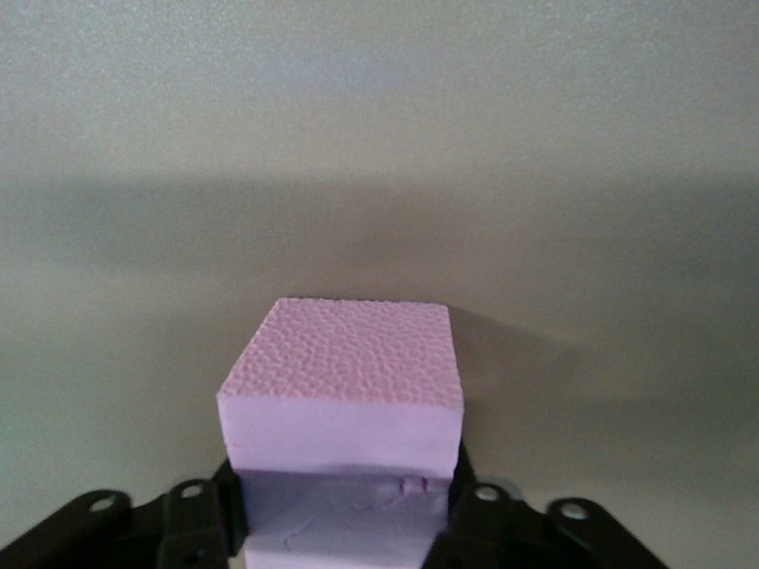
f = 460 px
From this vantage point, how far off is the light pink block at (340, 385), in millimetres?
It's 115 mm away.
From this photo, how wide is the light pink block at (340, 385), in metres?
0.060 m
